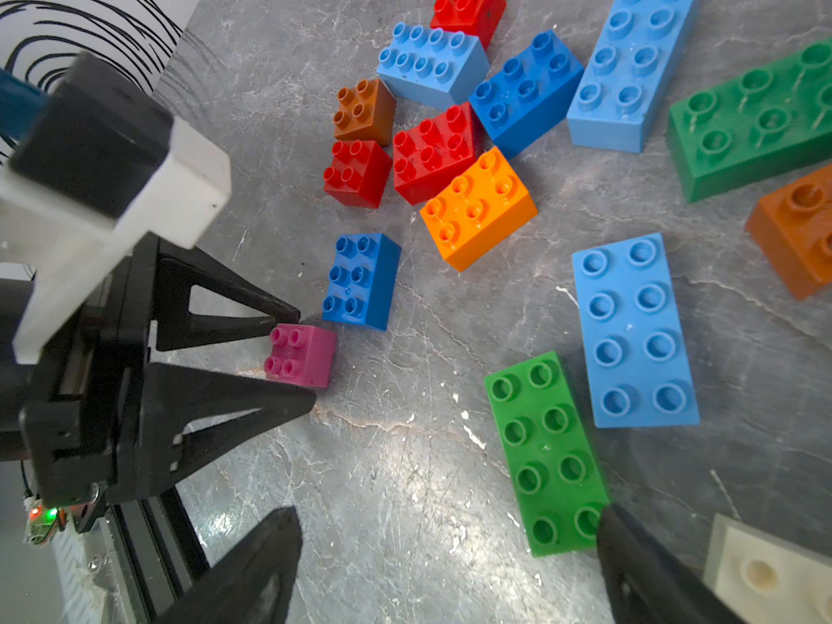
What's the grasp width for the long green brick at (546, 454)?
1.2 in.
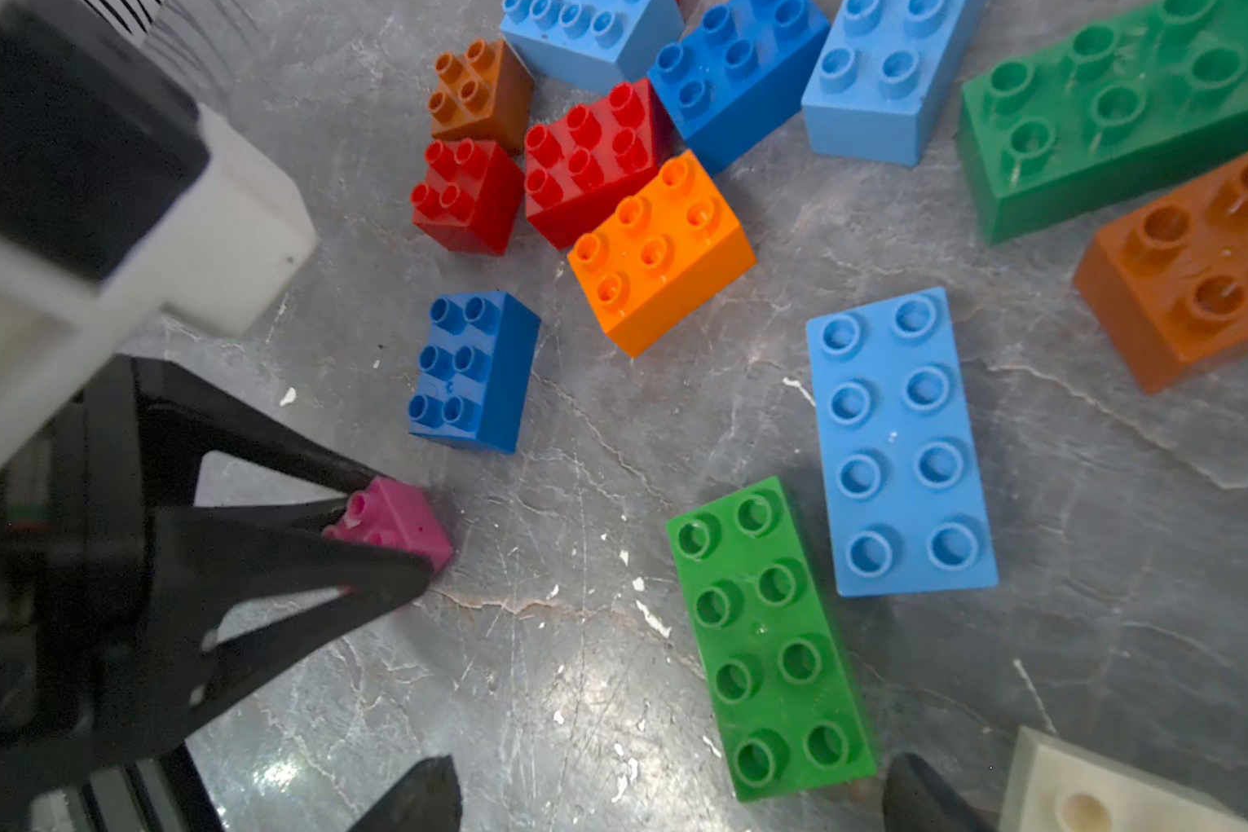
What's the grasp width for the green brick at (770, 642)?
1.3 in.
